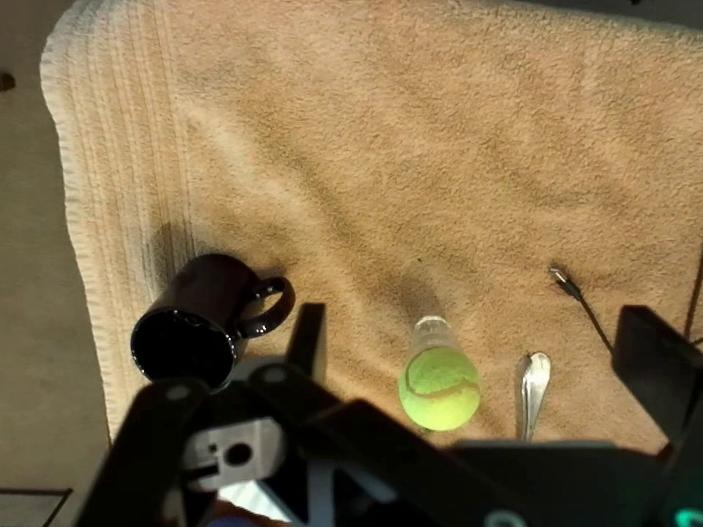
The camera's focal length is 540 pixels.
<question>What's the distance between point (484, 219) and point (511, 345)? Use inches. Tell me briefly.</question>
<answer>roughly 5.0 inches</answer>
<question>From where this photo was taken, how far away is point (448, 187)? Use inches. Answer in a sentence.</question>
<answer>It's 17.1 inches away.</answer>
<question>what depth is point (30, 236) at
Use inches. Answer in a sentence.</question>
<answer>I'd say 56.6 inches.</answer>
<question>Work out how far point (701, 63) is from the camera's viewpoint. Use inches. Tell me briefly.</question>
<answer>About 14.9 inches.</answer>
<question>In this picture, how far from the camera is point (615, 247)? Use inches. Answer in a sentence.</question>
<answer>It's 17.3 inches away.</answer>
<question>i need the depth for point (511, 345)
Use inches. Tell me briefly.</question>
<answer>19.4 inches or so.</answer>
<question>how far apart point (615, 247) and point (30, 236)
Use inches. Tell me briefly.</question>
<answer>Just about 57.4 inches.</answer>
